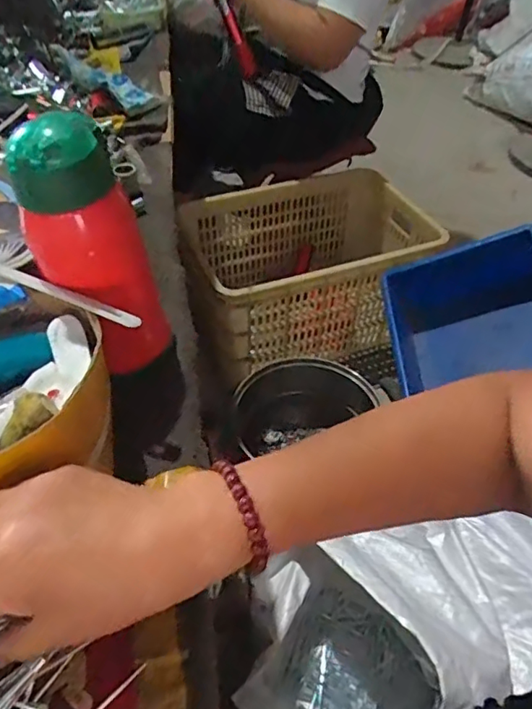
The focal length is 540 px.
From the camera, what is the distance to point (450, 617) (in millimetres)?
675

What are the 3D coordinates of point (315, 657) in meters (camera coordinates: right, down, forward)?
(0.077, 0.473, 0.854)

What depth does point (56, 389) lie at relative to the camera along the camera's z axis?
1.119 ft

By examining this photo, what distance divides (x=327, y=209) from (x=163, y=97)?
0.788 m

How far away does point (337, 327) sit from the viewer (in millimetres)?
1314

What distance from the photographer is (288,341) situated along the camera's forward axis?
1.272 meters

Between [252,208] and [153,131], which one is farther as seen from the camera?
[252,208]

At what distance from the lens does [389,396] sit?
106.7 centimetres

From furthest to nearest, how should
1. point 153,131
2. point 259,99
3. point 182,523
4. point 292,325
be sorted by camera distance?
point 259,99, point 292,325, point 153,131, point 182,523

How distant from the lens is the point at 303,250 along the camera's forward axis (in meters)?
1.691

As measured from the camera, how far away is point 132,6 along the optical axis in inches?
52.56

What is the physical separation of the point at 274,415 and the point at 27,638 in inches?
36.73

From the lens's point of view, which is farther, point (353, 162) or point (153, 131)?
point (353, 162)

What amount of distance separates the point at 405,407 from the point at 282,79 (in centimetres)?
129.5

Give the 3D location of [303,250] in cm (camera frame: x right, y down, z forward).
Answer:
(11.7, -32.6, 169.2)

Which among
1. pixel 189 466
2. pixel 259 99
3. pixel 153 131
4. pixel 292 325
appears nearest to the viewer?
pixel 189 466

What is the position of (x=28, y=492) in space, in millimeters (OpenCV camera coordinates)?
(-123, 71, 284)

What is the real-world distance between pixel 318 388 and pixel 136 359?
28.51 inches

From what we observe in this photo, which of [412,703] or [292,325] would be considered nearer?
[412,703]

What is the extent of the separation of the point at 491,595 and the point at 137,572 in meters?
0.679

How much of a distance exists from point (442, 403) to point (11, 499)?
9.70 inches

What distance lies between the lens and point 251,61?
135.2 cm

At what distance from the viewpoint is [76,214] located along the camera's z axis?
36.7 centimetres
